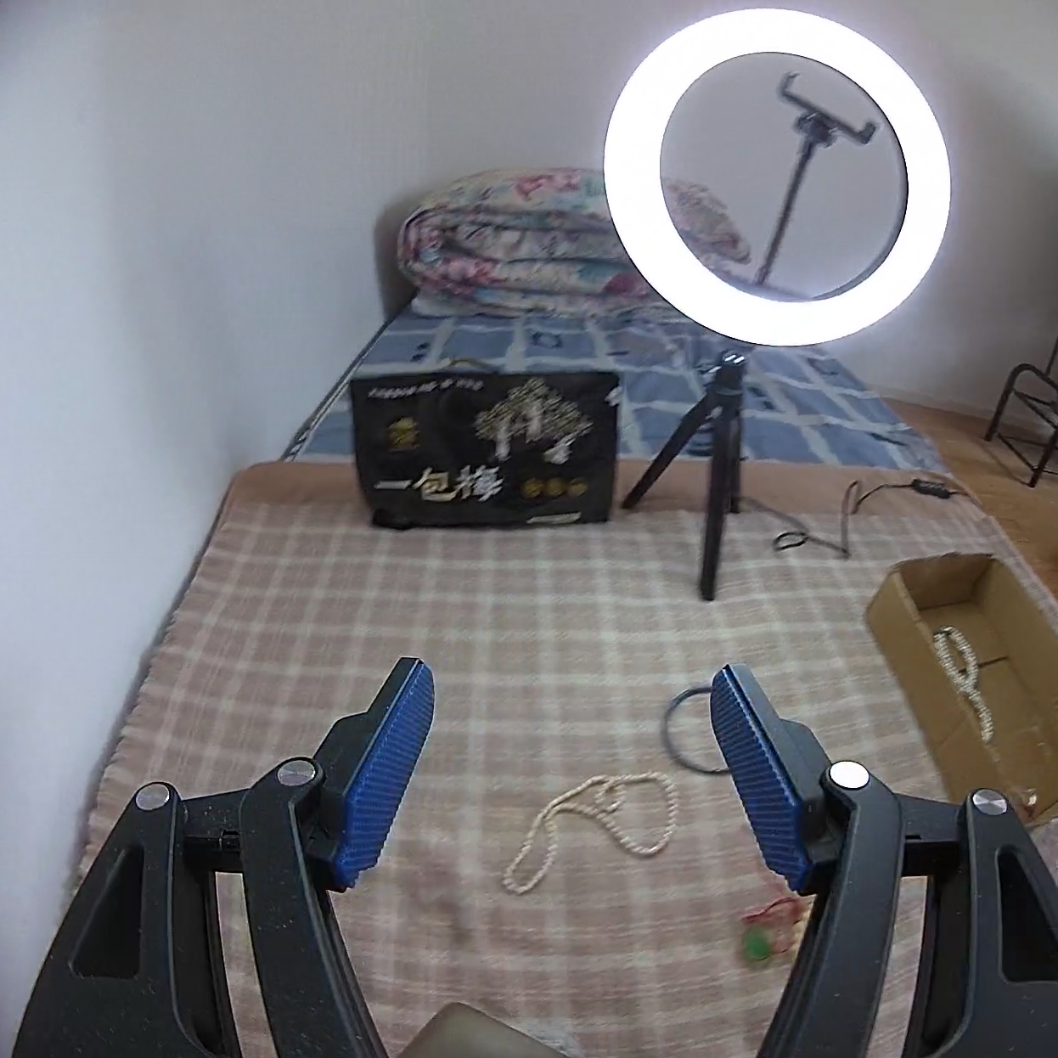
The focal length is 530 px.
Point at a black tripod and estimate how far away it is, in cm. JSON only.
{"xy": [724, 389], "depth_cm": 39.6}
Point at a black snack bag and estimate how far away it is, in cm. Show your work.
Position in the image: (446, 446)
Endpoints: (355, 451), (616, 445)
Size in the image = √((616 - 355)² + (451 - 445)²) = 261 px
True size ≈ 23.3 cm
Distance = focal length · true size / size in the image = 530 · 23.3 / 261 = 47.3 cm
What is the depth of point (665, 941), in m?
0.226
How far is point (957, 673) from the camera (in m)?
0.353
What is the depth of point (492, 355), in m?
0.870
